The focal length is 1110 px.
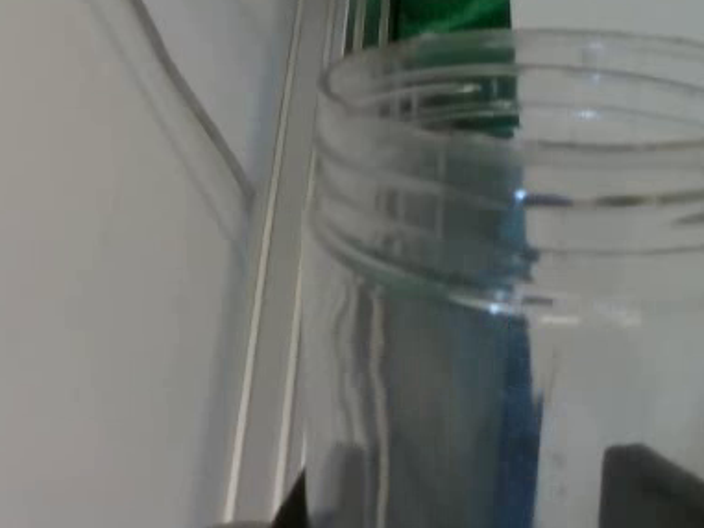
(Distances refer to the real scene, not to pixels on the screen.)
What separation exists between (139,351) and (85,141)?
12.3 centimetres

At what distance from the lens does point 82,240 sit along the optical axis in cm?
58.4

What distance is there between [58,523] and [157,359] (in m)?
0.122

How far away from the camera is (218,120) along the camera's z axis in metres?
0.729

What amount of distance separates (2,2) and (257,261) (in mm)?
199

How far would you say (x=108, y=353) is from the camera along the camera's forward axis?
22.40 inches

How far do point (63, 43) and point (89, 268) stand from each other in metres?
0.138

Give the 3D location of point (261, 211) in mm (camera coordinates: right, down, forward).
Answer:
(-55, -32, 678)

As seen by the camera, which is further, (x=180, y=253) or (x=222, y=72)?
(x=222, y=72)

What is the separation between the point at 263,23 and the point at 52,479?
42.5 cm

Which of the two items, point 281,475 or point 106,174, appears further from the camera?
point 106,174

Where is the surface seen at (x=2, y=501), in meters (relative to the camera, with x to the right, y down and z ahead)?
(-0.153, 0.105, 0.481)

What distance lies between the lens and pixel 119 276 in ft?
1.960

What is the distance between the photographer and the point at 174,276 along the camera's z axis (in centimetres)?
63.8

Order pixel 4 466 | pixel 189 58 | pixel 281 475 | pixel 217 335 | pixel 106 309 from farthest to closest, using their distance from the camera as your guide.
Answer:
pixel 189 58
pixel 217 335
pixel 106 309
pixel 281 475
pixel 4 466

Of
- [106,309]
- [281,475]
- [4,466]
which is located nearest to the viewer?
[4,466]

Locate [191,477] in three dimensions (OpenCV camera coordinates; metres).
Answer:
(-0.084, 0.113, 0.581)

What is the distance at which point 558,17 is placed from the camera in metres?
0.603

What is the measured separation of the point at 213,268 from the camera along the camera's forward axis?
0.670 m

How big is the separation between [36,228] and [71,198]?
0.036 meters

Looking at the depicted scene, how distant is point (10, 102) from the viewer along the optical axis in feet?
1.886

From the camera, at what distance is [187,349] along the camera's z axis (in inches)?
24.51
